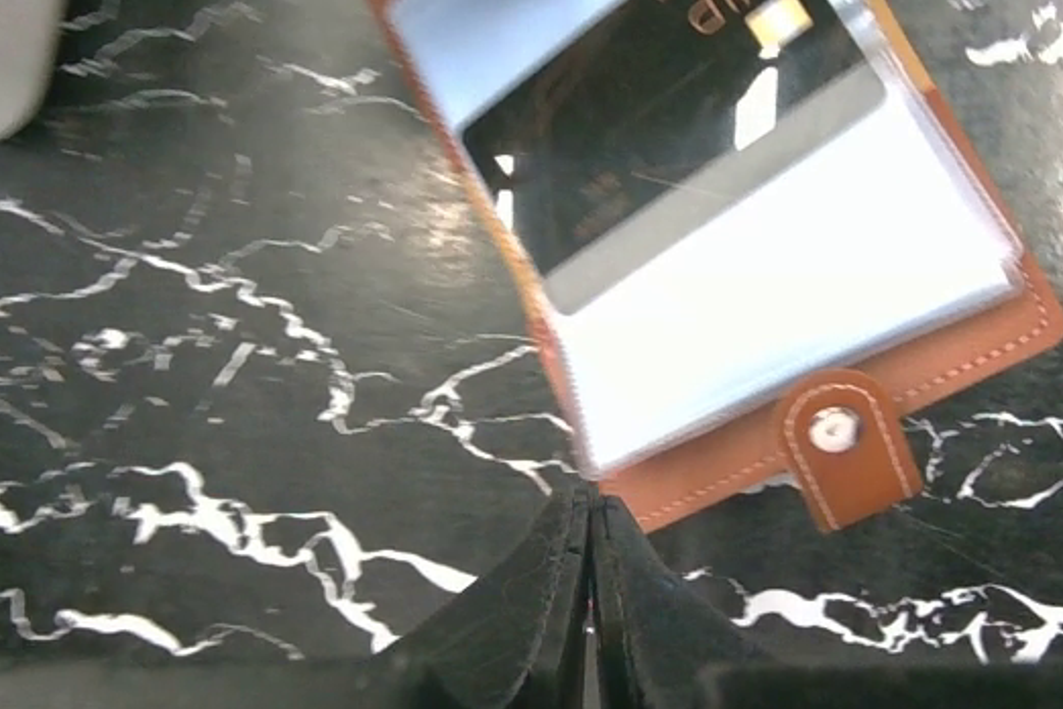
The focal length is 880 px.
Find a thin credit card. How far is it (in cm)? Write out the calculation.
Position in the image: (713, 78)
Edges: (601, 18), (728, 205)
Size in the image = sqrt((728 - 601)^2 + (205 - 18)^2) = 226 px
Physical size: about 5.3 cm
Distance = focal length * physical size / size in the image = 880 * 5.3 / 226 = 20.6 cm
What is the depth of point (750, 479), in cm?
18.5
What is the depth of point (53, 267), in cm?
27.0
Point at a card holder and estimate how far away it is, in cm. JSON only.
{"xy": [821, 434], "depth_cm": 16.5}
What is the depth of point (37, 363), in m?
0.28
